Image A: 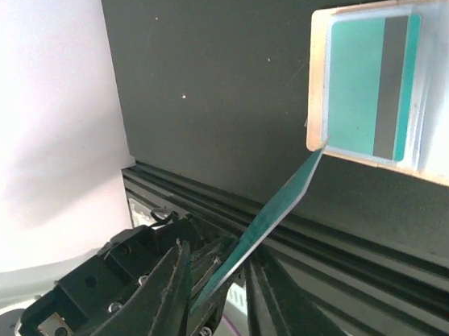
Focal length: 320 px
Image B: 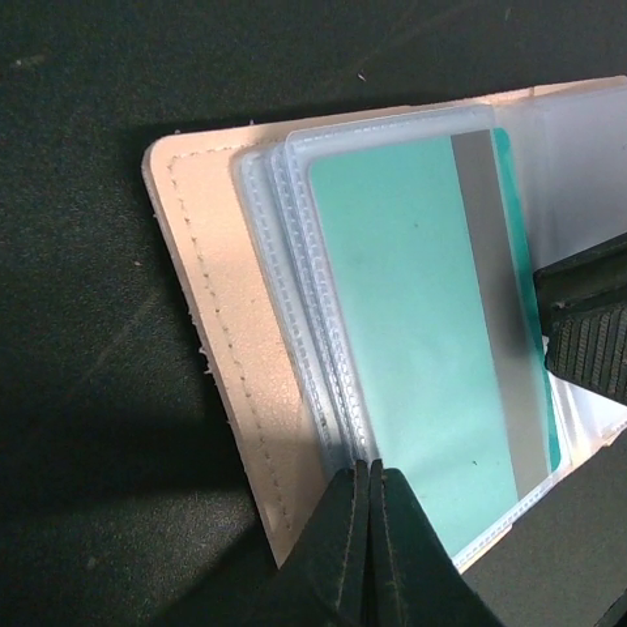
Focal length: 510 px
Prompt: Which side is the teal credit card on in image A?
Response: right

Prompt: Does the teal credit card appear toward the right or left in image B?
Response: right

